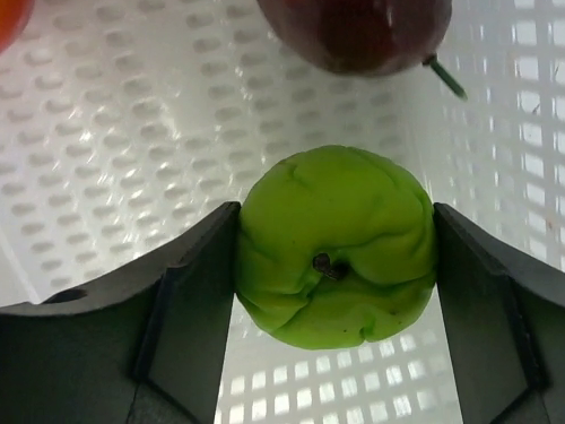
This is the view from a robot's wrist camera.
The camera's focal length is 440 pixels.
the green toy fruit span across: 5.6 cm.
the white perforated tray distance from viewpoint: 12.5 cm.
